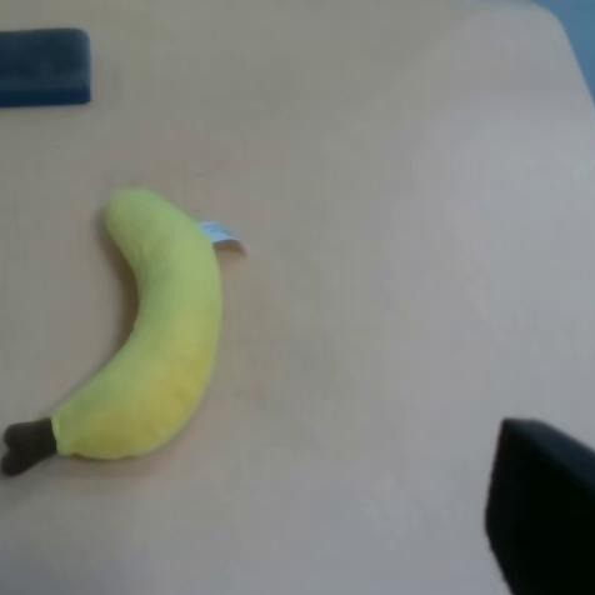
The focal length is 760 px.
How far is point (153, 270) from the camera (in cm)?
40.5
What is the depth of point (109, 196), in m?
0.484
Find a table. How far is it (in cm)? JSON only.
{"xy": [410, 188], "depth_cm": 50.2}
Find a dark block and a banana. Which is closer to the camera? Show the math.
Dark block: pixel (8, 69), depth ≈ 51.5 cm
Banana: pixel (170, 351), depth ≈ 37.4 cm
Compare the depths: 37.4 < 51.5
Answer: banana
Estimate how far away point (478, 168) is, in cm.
51.6
